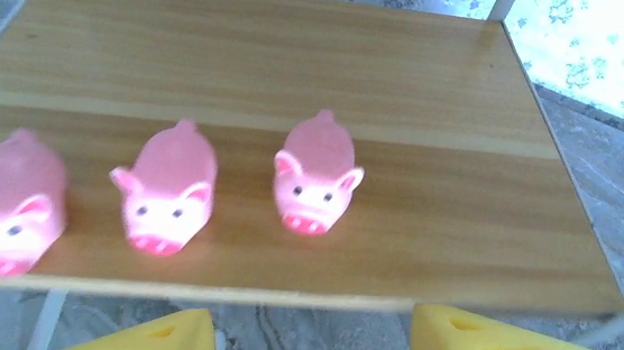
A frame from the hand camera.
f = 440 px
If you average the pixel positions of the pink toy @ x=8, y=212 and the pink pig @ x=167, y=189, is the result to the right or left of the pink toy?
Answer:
right
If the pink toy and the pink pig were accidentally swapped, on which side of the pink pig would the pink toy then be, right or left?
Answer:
right
